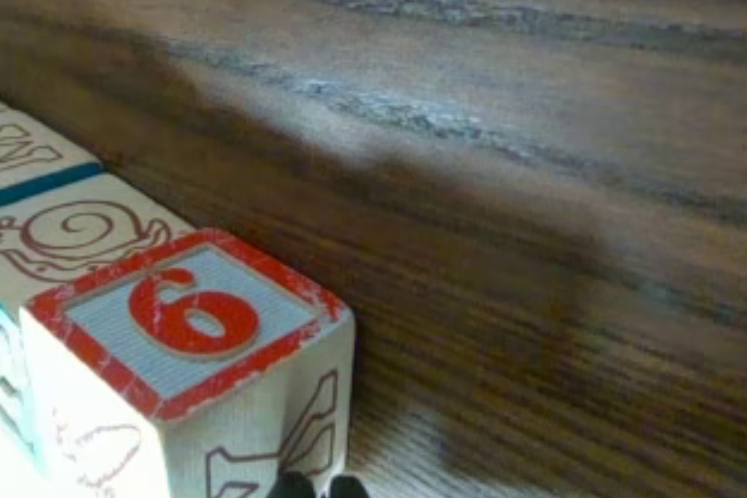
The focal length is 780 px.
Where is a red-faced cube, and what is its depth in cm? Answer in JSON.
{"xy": [190, 345], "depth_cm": 8.8}
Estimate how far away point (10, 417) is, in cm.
11.2
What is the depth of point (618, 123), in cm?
6.3
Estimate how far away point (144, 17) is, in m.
0.109
